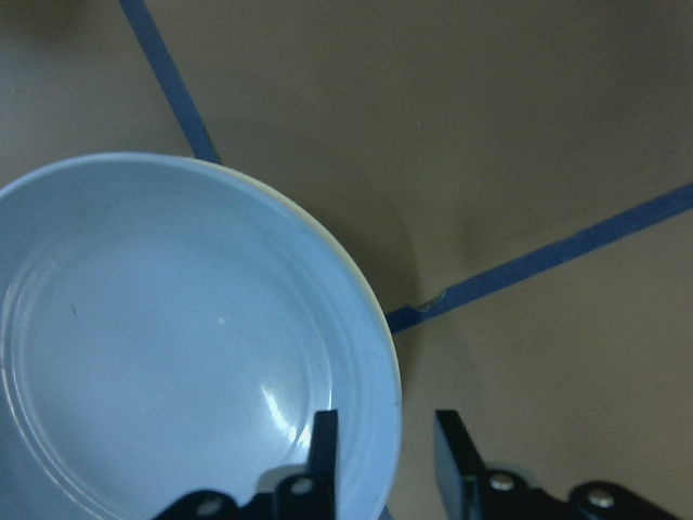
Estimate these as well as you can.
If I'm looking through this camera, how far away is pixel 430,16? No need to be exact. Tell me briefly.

0.20 m or so.

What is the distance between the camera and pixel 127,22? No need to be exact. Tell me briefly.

That's 0.22 m.

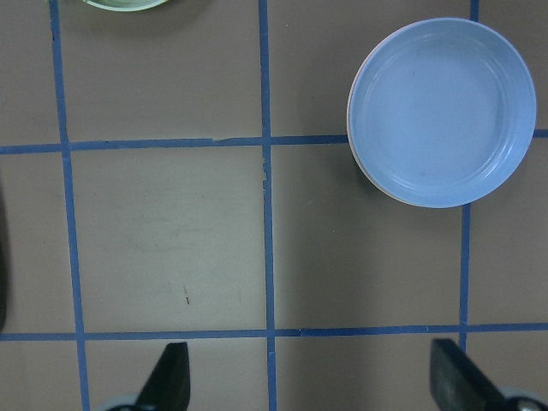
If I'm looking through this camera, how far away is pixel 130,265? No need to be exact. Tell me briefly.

0.49 m or so.

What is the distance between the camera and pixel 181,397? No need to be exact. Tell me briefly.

That's 0.13 m.

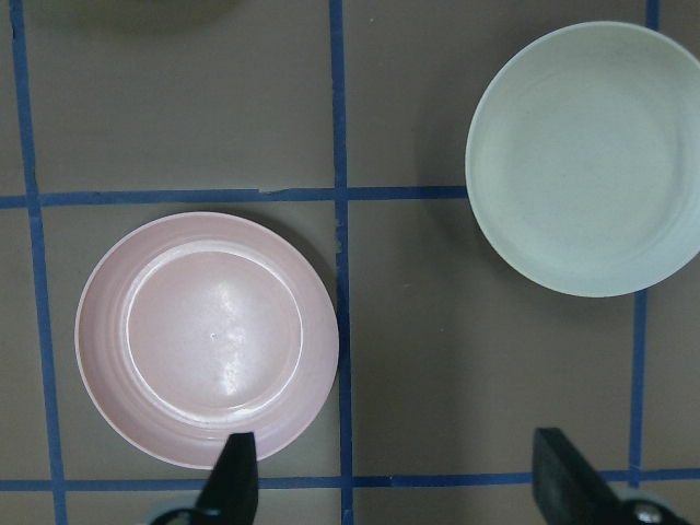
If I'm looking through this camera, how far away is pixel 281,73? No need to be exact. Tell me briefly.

0.36 m or so.

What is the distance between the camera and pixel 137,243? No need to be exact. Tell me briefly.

That's 0.38 m.

